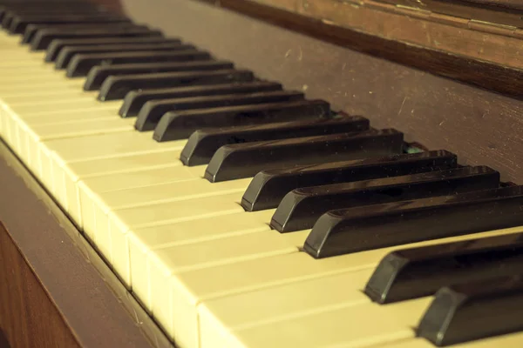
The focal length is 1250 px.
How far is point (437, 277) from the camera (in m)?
0.329
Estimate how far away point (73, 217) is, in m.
0.428
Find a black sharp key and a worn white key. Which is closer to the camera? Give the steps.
Black sharp key: pixel (376, 193), depth ~ 38.4 cm
Worn white key: pixel (281, 302), depth ~ 32.5 cm
Depths: 32.5 < 38.4
Closer: worn white key
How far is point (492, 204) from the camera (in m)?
0.373
